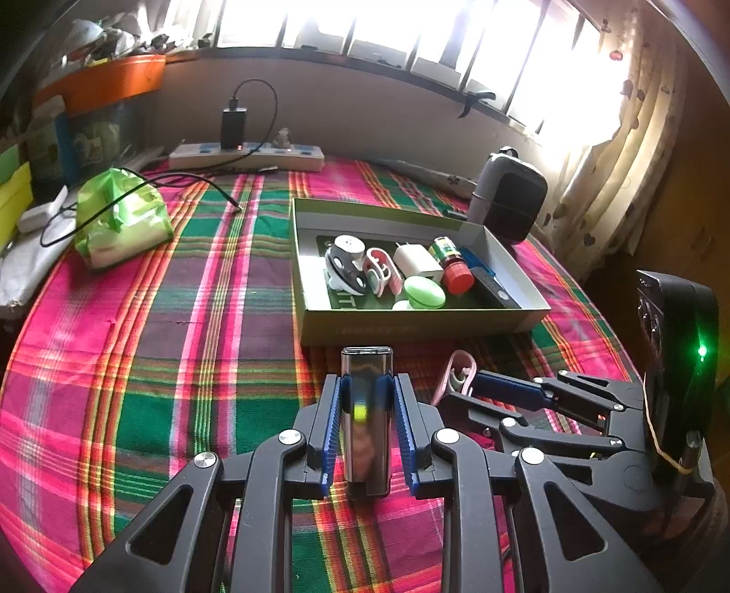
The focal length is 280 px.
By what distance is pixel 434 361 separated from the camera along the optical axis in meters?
0.202

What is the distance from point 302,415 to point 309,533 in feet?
0.239

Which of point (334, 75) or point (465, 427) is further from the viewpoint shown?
point (334, 75)

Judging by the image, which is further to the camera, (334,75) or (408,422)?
(334,75)

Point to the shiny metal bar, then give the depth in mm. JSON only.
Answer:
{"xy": [367, 410], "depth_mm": 114}

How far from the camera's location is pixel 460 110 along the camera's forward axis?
0.504 m

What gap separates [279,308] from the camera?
0.199m

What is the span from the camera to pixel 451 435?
0.254 feet

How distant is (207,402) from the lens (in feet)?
0.449

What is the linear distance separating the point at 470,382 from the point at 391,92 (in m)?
0.583

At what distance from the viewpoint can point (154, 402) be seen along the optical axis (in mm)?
124

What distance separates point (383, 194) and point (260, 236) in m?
0.229

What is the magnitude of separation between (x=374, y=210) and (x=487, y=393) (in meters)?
0.206

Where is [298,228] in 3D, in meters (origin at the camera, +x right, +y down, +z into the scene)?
(-0.066, -0.082, 0.269)

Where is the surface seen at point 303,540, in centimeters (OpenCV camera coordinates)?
(-3.0, 11.2, 10.0)

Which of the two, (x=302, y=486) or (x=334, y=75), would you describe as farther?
(x=334, y=75)

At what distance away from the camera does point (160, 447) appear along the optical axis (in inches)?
4.28

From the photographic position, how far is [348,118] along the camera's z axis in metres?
0.486
